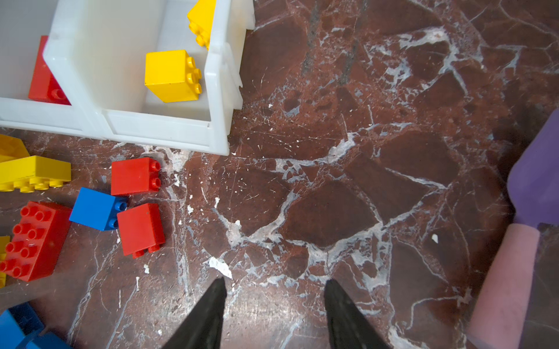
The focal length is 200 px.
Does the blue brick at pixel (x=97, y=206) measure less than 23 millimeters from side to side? no
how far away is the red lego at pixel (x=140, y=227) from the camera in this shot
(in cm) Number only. 18.5
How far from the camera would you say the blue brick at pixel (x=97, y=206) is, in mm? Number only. 191
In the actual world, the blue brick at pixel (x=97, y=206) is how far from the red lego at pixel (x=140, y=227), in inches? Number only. 1.9
